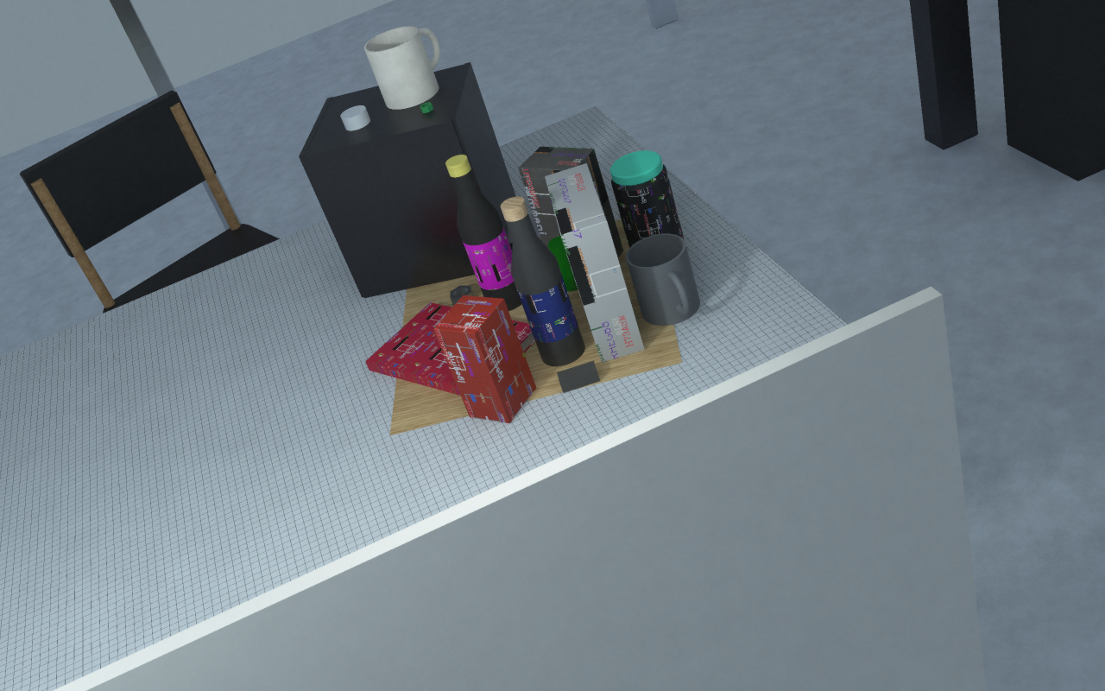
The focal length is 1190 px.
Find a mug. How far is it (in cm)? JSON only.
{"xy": [663, 283], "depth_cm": 151.3}
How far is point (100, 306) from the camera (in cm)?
406.0
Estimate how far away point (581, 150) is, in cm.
164.0
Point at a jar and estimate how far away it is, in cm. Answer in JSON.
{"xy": [644, 196], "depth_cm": 159.7}
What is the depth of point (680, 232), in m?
1.660
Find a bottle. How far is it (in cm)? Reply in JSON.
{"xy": [541, 289], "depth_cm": 147.8}
